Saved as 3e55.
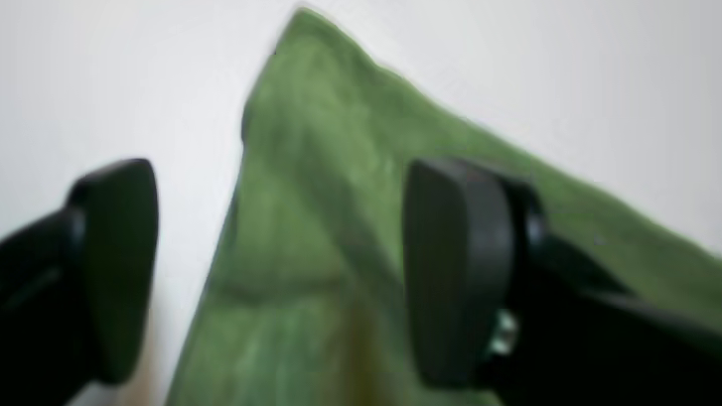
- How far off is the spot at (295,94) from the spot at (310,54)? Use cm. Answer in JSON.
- {"estimate_cm": 1.8}
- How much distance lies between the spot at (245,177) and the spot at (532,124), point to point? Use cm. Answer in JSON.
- {"estimate_cm": 11.2}
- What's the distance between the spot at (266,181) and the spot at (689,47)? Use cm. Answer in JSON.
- {"estimate_cm": 17.8}
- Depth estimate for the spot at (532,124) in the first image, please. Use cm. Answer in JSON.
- {"estimate_cm": 22.0}
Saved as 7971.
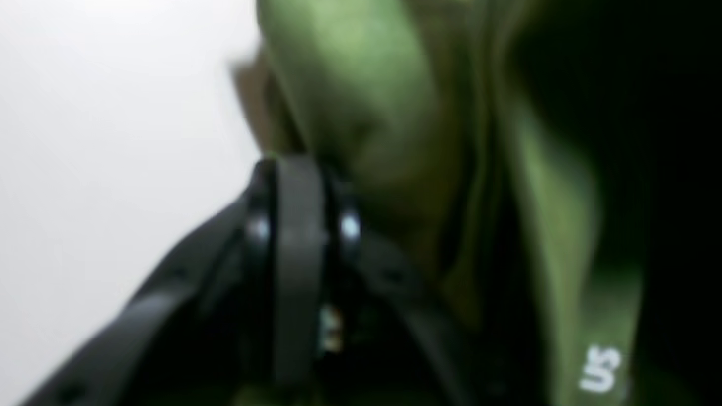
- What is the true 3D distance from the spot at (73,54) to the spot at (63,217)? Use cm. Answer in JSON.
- {"estimate_cm": 3.4}
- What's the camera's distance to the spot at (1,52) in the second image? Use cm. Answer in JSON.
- {"estimate_cm": 10.1}
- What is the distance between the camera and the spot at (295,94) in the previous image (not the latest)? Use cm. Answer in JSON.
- {"estimate_cm": 20.8}
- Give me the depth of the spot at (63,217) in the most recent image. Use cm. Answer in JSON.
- {"estimate_cm": 10.7}
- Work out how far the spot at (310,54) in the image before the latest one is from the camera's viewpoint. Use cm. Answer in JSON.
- {"estimate_cm": 21.2}
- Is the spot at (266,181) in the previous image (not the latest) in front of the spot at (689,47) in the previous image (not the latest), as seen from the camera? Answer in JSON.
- {"estimate": true}
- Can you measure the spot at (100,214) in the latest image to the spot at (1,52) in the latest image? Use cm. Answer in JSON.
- {"estimate_cm": 3.8}
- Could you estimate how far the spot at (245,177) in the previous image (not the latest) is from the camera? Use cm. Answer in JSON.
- {"estimate_cm": 19.8}
